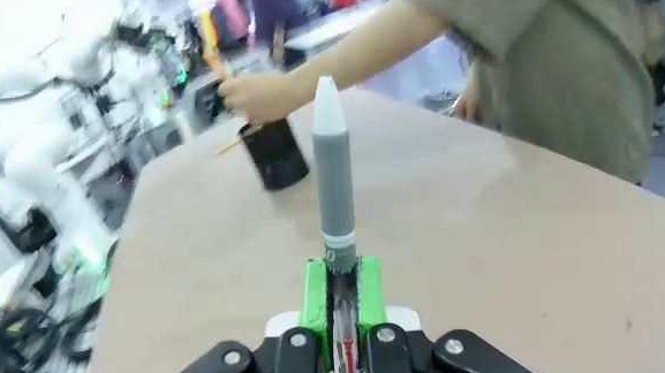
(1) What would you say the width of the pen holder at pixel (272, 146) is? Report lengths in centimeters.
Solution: 6.8 cm
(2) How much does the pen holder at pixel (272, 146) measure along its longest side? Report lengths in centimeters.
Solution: 9.7 cm
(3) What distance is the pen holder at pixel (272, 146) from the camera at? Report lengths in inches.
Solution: 23.5 in
